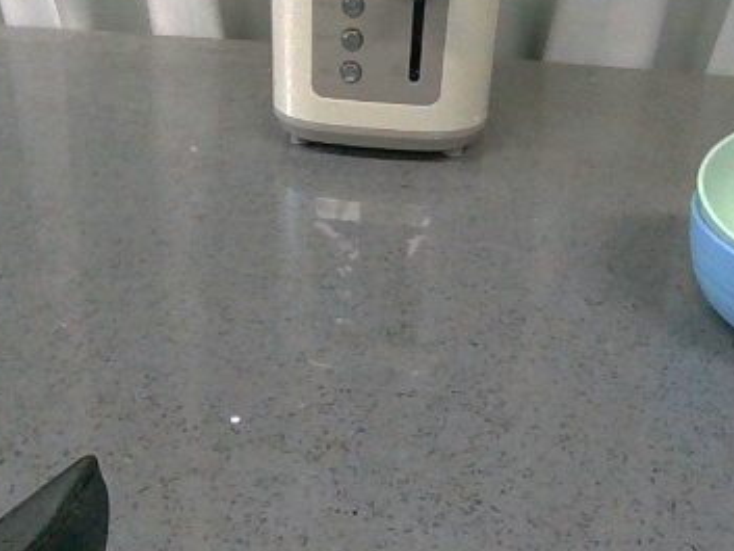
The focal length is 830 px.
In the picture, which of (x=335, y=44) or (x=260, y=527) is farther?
(x=335, y=44)

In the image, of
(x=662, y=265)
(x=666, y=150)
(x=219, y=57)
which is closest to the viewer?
(x=662, y=265)

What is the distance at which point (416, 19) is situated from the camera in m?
0.52

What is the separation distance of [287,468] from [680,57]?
65.7cm

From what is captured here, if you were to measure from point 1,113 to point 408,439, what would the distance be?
469 millimetres

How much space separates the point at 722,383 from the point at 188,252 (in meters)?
0.28

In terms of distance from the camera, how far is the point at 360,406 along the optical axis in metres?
0.35

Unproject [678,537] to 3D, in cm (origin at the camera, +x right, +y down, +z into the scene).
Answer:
(11.1, 9.3, 28.9)

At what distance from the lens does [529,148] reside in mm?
605

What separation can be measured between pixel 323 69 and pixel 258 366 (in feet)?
0.81

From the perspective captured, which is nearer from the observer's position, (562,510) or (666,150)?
(562,510)

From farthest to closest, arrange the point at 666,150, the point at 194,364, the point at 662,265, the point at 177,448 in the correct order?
the point at 666,150 > the point at 662,265 > the point at 194,364 > the point at 177,448

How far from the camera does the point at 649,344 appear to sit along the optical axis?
393 mm

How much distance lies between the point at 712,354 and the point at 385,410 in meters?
0.16

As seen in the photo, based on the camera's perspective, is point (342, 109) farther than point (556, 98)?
No

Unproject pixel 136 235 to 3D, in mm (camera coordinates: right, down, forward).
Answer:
(-130, -22, 471)

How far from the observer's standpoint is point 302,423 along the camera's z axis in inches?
13.21

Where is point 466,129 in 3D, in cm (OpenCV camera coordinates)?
(6.7, -9.7, 56.3)

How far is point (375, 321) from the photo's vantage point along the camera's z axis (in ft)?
1.32

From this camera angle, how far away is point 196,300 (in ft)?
1.36

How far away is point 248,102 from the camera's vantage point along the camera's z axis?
0.68 meters

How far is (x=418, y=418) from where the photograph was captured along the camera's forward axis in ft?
1.12

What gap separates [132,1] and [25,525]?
0.83 m
